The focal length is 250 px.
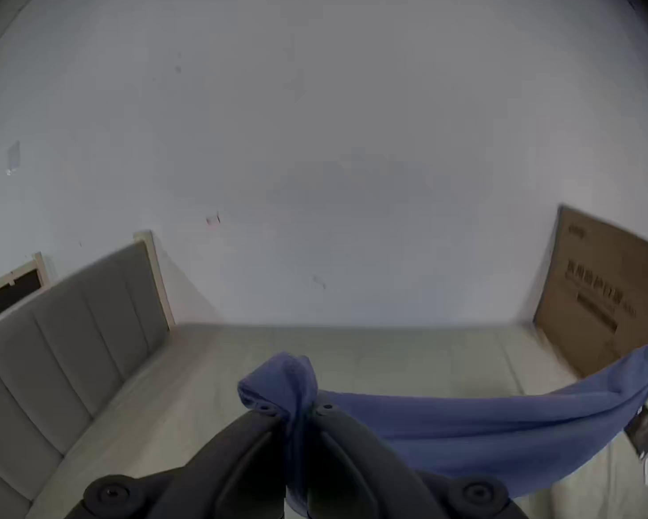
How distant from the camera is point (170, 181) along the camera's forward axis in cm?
71.6

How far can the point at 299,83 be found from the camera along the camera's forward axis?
0.627m

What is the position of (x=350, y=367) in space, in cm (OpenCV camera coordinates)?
(7.8, 29.5, 65.0)

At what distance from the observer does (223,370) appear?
627mm

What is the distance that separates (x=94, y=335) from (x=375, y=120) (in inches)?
38.43

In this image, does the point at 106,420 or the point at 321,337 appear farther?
the point at 321,337

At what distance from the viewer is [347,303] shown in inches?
32.81

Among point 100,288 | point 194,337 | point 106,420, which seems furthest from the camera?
point 194,337

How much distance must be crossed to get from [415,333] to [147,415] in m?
0.841

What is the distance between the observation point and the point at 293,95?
0.640 m

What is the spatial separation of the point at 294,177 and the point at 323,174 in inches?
3.37

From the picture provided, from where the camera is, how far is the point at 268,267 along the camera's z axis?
804mm

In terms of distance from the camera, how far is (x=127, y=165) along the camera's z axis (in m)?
0.689

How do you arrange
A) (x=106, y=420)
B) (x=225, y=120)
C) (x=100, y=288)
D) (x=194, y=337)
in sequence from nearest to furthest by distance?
1. (x=106, y=420)
2. (x=100, y=288)
3. (x=225, y=120)
4. (x=194, y=337)

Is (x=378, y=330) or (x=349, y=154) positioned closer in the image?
(x=349, y=154)

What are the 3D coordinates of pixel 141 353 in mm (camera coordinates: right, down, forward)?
(-584, 291, 625)

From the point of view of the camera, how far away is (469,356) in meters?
0.670

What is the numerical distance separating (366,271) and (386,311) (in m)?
0.165

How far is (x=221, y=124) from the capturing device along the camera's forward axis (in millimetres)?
664

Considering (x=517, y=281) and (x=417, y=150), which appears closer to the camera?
(x=417, y=150)

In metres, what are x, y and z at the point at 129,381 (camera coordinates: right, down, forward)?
(-0.572, 0.349, 0.531)

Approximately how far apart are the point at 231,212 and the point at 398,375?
68.5 centimetres

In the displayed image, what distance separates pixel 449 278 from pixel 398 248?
0.216m
